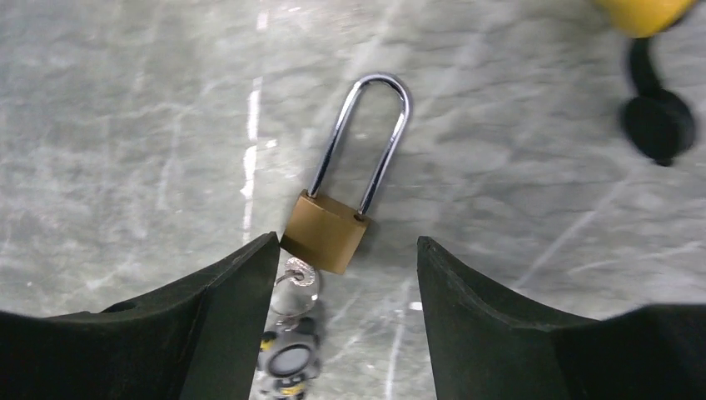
How far is the brass padlock at column 327, row 225 from my fingertips in centimeters? Just the number.
1.2
how much left or right till im lined up with the yellow padlock at column 631, row 20
Answer in centimeters. Just the number. Positive means left.
-7.8
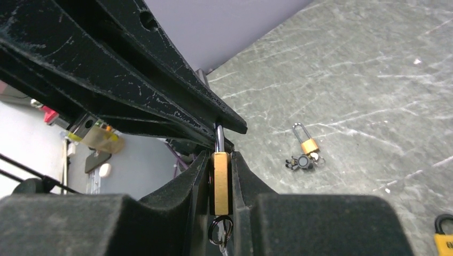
How far is the yellow padlock at column 440, row 242 from my fingertips in centimeters? Just the number.
36.4
